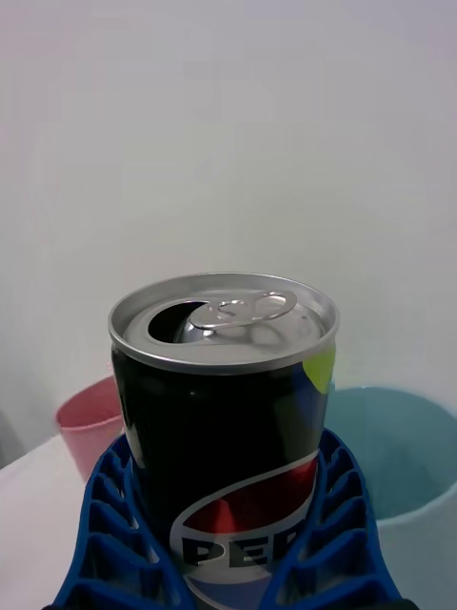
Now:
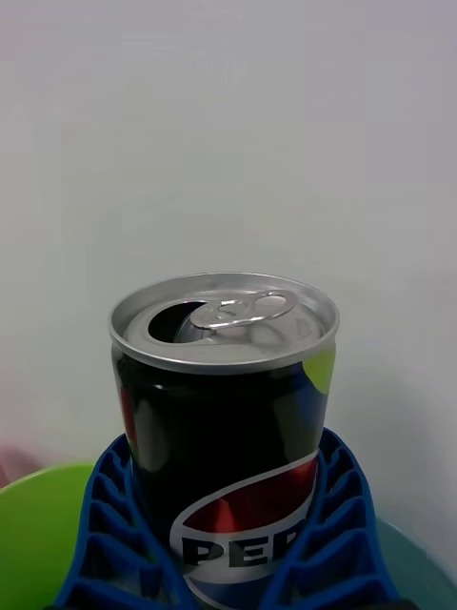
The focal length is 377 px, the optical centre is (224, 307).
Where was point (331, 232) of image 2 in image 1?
[397, 222]
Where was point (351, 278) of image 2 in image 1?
[408, 249]
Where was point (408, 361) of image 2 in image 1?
[442, 299]
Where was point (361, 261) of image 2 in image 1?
[414, 239]
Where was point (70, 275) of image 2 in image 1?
[234, 250]
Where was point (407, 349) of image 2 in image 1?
[442, 291]
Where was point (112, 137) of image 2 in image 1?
[270, 169]
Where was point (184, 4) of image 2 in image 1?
[318, 100]
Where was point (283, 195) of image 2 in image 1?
[369, 202]
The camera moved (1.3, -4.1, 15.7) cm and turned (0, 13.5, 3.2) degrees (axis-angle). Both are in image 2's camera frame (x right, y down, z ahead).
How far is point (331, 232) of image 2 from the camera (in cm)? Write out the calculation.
Same point in image 1: (397, 222)
Lens distortion: small
With the camera's turn undone = (397, 222) rotated by (0, -13.5, -3.2) degrees = (294, 222)
Parallax in x = 294 - 331 = -37 px
Pixels from centre = 294 - 224 = 70 px
Depth = (focal length * move right - pixels from centre * move ahead) / parallax = (377 * 1.3 - 70 * 15.7) / (-37) = (490.1 - 1099) / (-37) = -608.9 / (-37) = 16.5 cm
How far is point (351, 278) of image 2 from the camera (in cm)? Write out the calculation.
Same point in image 1: (408, 249)
Lens distortion: small
With the camera's turn undone = (408, 249) rotated by (0, -13.5, -3.2) degrees = (305, 247)
Parallax in x = 305 - 351 = -46 px
Pixels from centre = 305 - 224 = 81 px
Depth = (focal length * move right - pixels from centre * move ahead) / parallax = (377 * 1.3 - 81 * 15.7) / (-46) = (490.1 - 1271.7) / (-46) = -781.6 / (-46) = 17.0 cm
